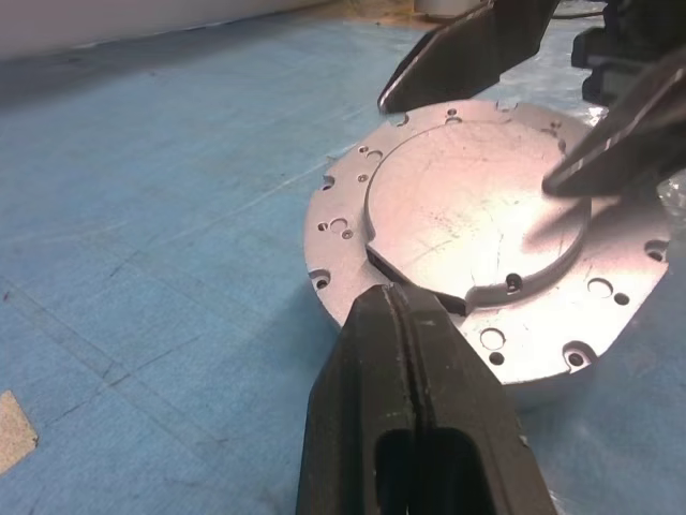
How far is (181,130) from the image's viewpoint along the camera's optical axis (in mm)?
276

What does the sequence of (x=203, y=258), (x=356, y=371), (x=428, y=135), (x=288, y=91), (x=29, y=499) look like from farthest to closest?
(x=288, y=91) → (x=203, y=258) → (x=428, y=135) → (x=29, y=499) → (x=356, y=371)

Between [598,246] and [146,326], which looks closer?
[598,246]

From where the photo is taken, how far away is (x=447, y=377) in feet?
0.208

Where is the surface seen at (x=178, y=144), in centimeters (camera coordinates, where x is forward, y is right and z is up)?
(25.6, -10.3, 7.2)

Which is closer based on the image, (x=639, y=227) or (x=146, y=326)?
(x=639, y=227)

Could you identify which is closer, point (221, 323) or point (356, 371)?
point (356, 371)

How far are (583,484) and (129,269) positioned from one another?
162 millimetres

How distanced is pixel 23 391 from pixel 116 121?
231 millimetres

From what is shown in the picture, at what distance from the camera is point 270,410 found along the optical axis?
0.115m

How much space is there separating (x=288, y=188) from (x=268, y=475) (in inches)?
5.59

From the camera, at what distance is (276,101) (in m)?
0.323

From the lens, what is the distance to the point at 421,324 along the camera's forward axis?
79 millimetres

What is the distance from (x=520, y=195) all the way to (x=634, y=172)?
0.029 m

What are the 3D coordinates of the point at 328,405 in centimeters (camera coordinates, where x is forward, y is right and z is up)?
(6.3, -0.3, -2.1)

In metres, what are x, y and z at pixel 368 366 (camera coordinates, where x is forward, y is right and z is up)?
(0.066, 0.003, -0.016)

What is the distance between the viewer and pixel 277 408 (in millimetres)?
115

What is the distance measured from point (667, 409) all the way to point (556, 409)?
3.0 centimetres

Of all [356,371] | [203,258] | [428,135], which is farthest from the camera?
[203,258]

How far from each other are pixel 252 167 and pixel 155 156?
0.204 ft

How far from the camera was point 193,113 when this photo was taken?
0.996ft

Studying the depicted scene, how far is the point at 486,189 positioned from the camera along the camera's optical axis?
0.114 m

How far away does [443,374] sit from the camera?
6.4 cm
